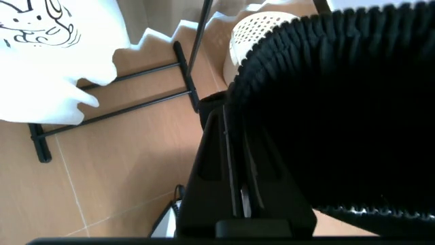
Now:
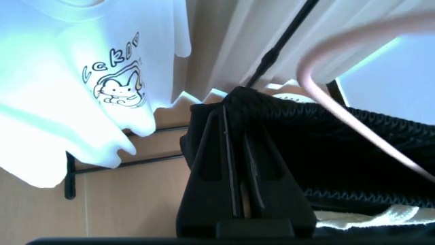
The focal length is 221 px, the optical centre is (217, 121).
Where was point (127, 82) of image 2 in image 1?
[28, 6]
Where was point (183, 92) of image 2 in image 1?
[148, 29]
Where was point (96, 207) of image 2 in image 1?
[77, 167]
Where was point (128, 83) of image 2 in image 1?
[29, 7]
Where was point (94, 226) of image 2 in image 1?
[79, 185]
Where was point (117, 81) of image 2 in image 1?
[11, 4]
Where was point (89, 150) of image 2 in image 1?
[17, 107]
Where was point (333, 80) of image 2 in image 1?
out of view
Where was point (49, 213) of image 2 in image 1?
[27, 179]
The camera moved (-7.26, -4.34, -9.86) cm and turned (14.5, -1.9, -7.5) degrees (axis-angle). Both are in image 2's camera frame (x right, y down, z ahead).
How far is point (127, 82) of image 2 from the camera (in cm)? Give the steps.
Same point in image 1: (28, 6)
Lens distortion: small
Without the rotation = (28, 6) rotated by (-14.5, 1.9, 7.5) degrees = (69, 52)
Parallax in x = 69 - 127 = -58 px
Pixels from centre = 69 - 217 = -148 px
Depth = (focal length * move right - pixels from centre * move ahead) / parallax = (221 * (-7.26) - (-148) * (-9.86)) / (-58) = (-1604.46 - 1459.28) / (-58) = -3063.74 / (-58) = 52.8 cm
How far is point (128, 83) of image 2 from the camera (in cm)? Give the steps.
Same point in image 1: (29, 7)
Lens distortion: small
Without the rotation = (29, 7) rotated by (-14.5, 1.9, 7.5) degrees = (70, 53)
Parallax in x = 70 - 128 = -58 px
Pixels from centre = 70 - 217 = -147 px
Depth = (focal length * move right - pixels from centre * move ahead) / parallax = (221 * (-7.26) - (-147) * (-9.86)) / (-58) = (-1604.46 - 1449.42) / (-58) = -3053.88 / (-58) = 52.7 cm
